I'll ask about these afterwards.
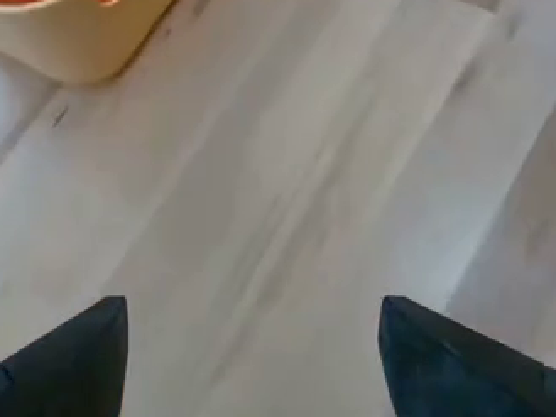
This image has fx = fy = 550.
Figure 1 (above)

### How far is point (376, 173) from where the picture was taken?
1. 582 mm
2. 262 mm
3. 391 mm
2. 262 mm

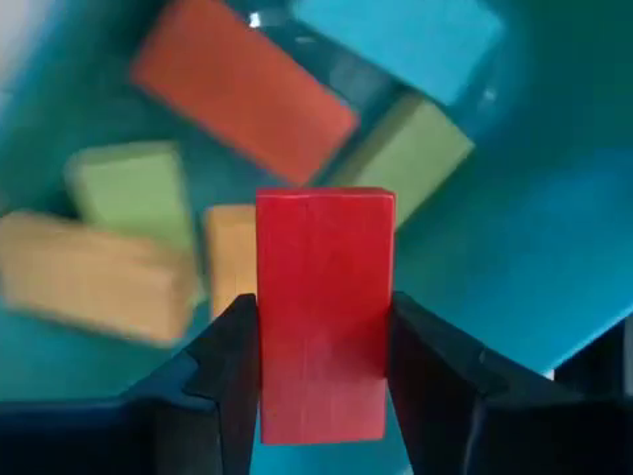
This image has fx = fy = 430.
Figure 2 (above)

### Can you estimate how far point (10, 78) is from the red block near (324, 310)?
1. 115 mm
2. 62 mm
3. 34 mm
1. 115 mm

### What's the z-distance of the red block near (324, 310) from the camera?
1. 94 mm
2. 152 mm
1. 94 mm

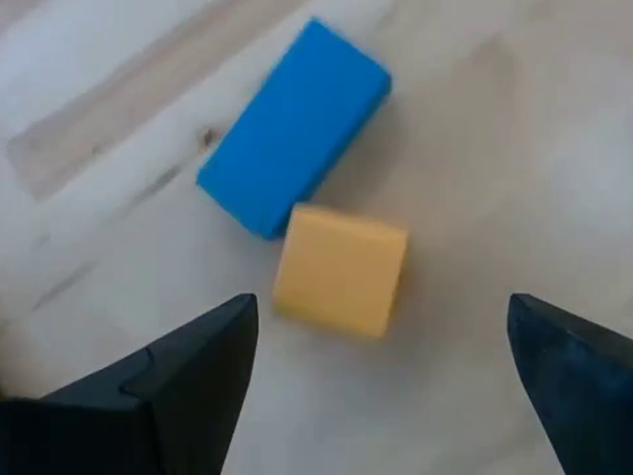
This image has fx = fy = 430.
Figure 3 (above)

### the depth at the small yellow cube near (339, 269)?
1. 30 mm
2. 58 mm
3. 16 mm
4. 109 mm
4. 109 mm

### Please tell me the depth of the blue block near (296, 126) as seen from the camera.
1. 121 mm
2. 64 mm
1. 121 mm

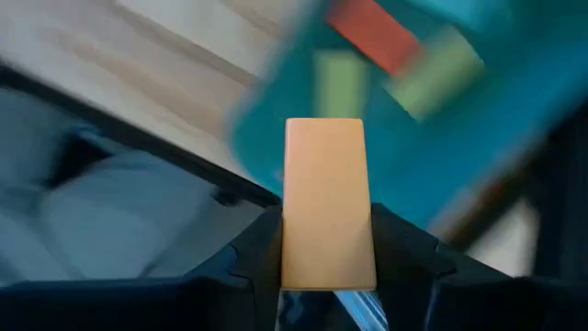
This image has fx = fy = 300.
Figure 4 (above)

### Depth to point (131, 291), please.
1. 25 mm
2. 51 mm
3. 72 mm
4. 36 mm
4. 36 mm

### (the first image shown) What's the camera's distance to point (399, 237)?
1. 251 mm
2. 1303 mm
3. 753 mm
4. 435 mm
1. 251 mm

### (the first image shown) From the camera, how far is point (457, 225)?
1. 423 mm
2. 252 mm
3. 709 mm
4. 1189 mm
2. 252 mm

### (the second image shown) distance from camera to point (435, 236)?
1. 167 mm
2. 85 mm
1. 167 mm

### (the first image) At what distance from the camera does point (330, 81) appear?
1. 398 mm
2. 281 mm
2. 281 mm

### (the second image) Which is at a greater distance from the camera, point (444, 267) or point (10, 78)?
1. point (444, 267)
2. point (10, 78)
1. point (444, 267)

